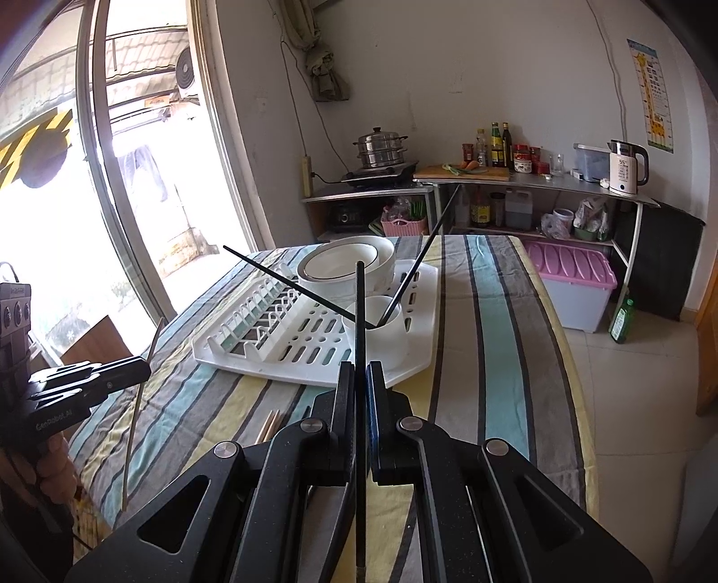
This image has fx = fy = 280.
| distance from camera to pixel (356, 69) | 1.276 m |
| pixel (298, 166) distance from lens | 1.380 m |
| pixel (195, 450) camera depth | 0.254 m |
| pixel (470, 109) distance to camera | 1.161 m |
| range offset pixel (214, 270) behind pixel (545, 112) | 1.913 m |
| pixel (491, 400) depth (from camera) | 0.250 m |
